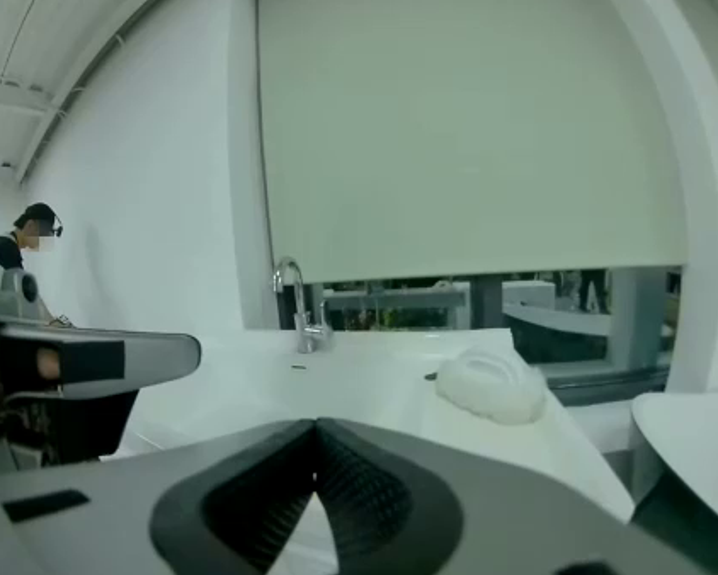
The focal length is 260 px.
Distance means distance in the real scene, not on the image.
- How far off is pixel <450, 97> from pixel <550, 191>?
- 41.9cm
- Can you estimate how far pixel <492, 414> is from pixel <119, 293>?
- 149.5cm
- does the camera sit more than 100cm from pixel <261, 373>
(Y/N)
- N
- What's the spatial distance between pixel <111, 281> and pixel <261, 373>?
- 110.2cm
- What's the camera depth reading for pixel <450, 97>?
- 70.0cm
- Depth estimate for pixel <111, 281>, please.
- 94.7cm
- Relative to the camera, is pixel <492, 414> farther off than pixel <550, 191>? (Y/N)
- N
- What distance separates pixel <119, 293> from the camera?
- 93.6cm
